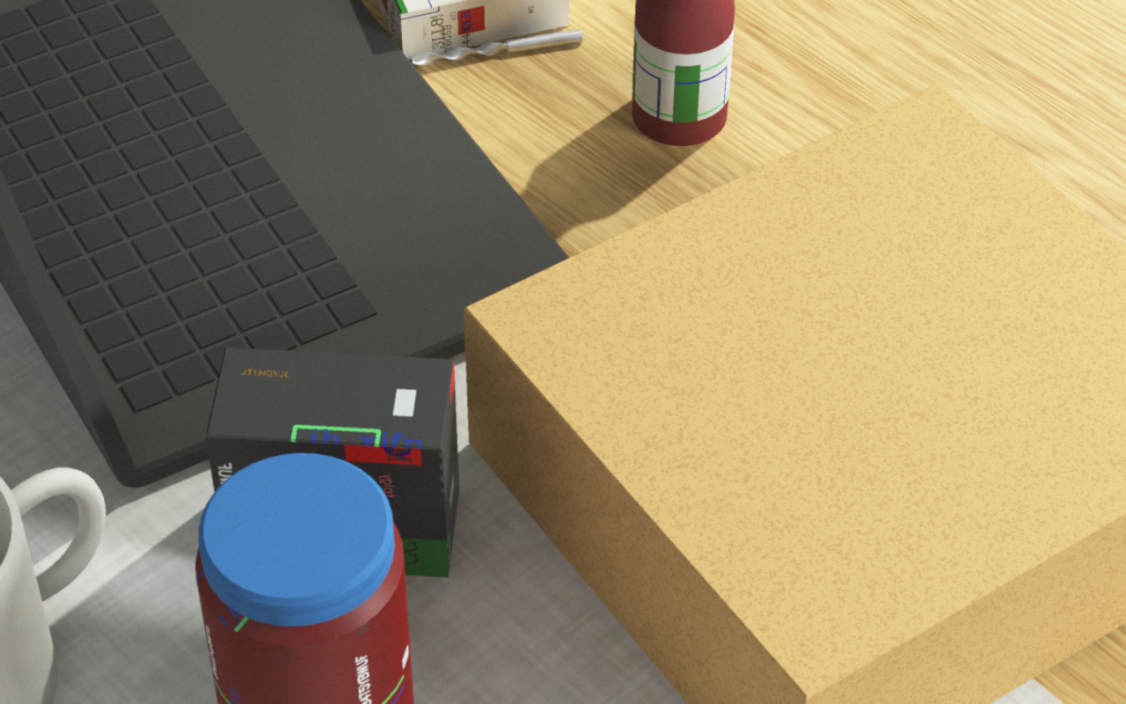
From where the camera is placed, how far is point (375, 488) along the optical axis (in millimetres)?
849

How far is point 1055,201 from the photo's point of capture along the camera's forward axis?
3.290ft

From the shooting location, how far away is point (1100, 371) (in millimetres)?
941

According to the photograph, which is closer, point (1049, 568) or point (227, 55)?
point (1049, 568)

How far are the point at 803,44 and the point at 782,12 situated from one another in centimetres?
2.5

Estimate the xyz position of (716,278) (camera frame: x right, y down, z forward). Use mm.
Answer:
(60, -29, 973)

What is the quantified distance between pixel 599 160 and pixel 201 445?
24.6 cm

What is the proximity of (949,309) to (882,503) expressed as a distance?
0.103 meters

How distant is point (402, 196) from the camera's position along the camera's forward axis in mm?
1103

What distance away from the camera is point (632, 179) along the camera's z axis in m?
1.132

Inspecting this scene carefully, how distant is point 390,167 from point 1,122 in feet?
0.596

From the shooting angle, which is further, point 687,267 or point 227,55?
point 227,55

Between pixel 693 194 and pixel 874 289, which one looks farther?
pixel 693 194

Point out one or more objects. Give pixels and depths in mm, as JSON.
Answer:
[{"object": "laptop", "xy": [232, 203], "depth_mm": 1098}, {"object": "jar", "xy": [303, 586], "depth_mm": 821}]

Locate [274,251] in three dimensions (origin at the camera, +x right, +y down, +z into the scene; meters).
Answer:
(-0.126, -0.044, 1.080)

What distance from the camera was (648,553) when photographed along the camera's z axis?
0.906 metres

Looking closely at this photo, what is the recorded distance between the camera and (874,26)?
3.950 ft

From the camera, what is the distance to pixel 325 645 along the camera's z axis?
0.832 metres
